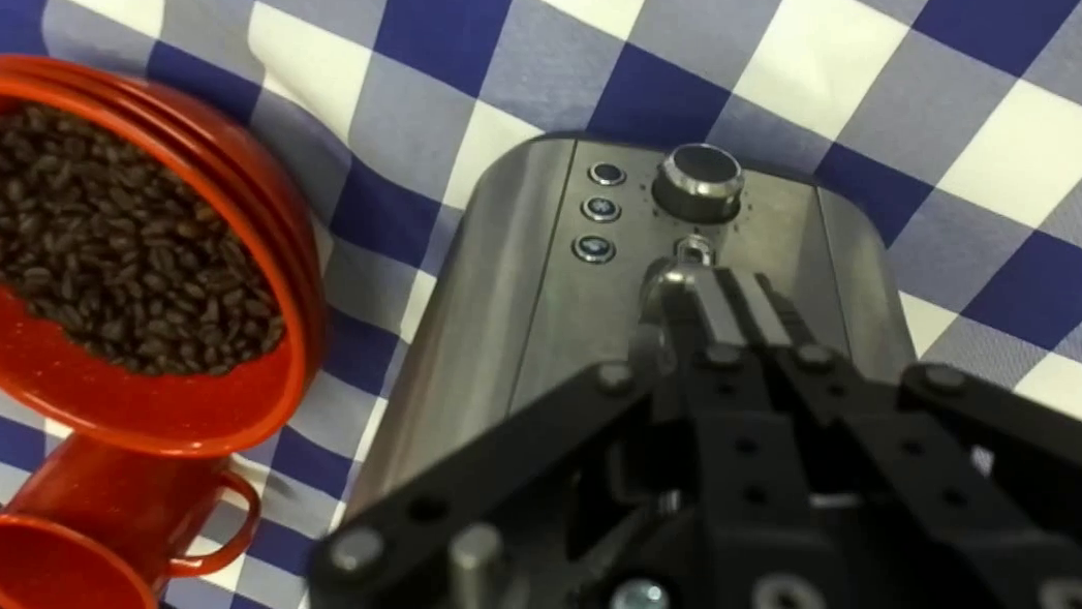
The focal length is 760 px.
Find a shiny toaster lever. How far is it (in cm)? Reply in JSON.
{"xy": [662, 279], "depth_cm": 18.5}
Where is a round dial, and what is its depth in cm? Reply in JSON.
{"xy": [700, 181], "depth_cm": 21.1}
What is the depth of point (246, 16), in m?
0.263
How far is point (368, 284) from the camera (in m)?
0.323
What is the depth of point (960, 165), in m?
0.255
